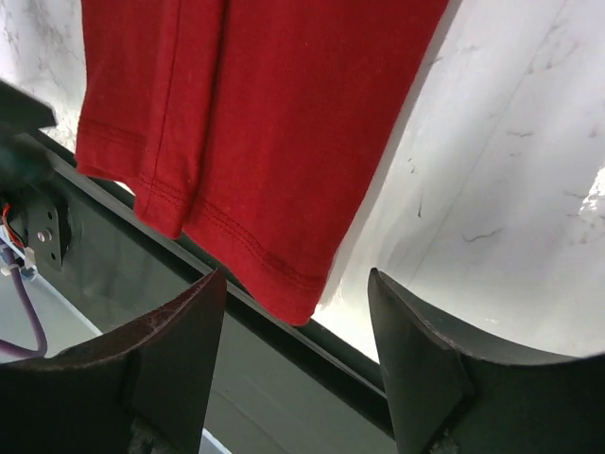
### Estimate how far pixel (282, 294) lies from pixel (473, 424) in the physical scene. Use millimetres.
Straight line: 113 mm.

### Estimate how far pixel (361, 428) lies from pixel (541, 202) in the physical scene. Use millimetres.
Straight line: 142 mm.

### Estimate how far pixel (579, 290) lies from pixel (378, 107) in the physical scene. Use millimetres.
Straight line: 89 mm.

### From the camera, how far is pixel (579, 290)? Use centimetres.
Roughly 11.8 cm from the viewpoint.

